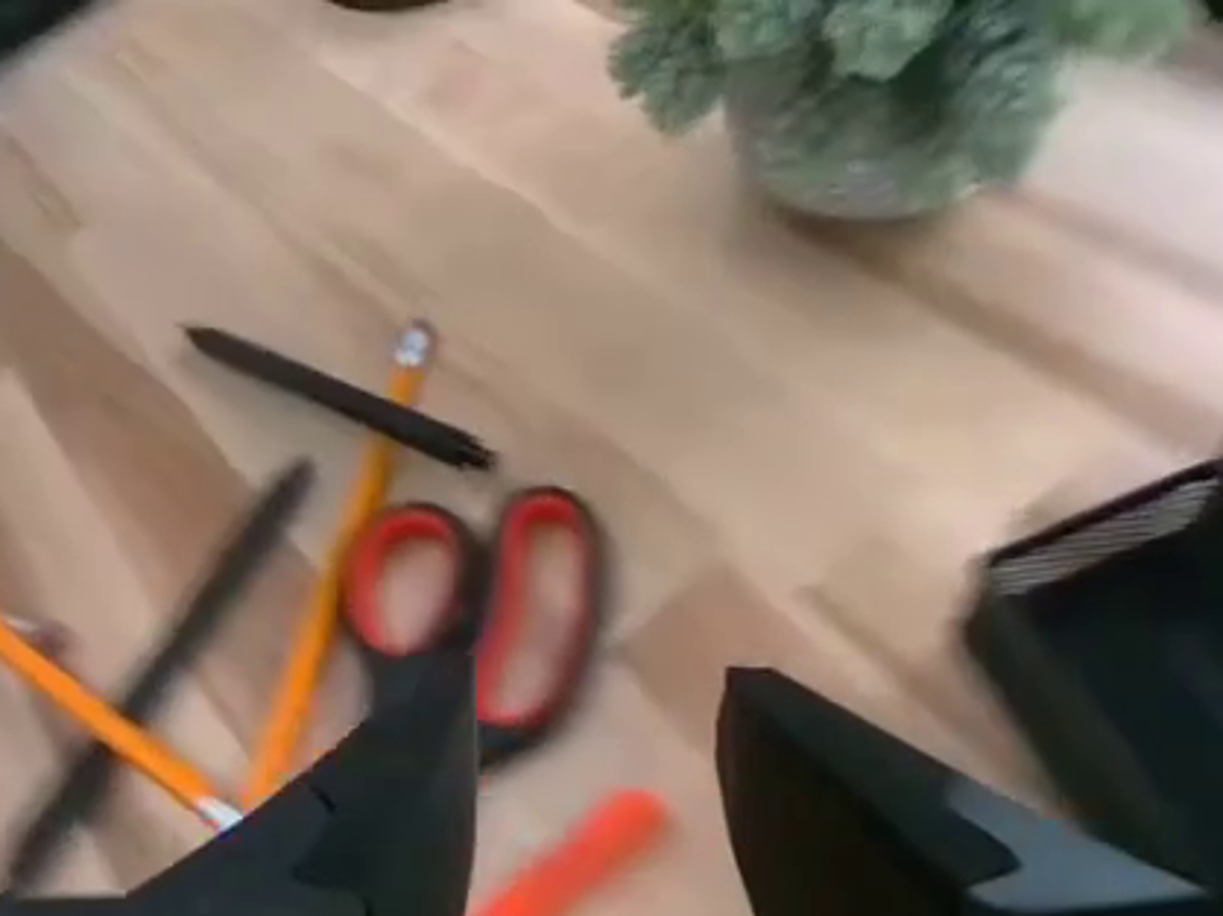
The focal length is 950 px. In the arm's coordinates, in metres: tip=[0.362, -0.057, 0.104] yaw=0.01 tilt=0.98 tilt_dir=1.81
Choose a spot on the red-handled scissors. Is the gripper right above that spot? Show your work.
Red-handled scissors: at (478, 598)
Where the gripper would land: (739, 893)
Error right in the image ≈ -0.058 m
Error up in the image ≈ 0.077 m
Image right, in the arm's axes = (cos(yaw), sin(yaw)) = (cos(0.01), sin(0.01)) = (1.000, 0.010)
Image up, in the arm's axes = (-sin(yaw), cos(yaw)) = (-0.010, 1.000)
Move = error right · image right + error up · image up = -0.058 · (1.000, 0.010) + 0.077 · (-0.010, 1.000) = (-0.059, 0.076) m
New position = tip + move = (0.362, -0.057) + (-0.059, 0.076) = (0.303, 0.019) m
Distance to move = √((-0.059)² + 0.076²) = 0.096 m
Lined up (within 0.02 m)? 0.096 ≥ 0.02, so no
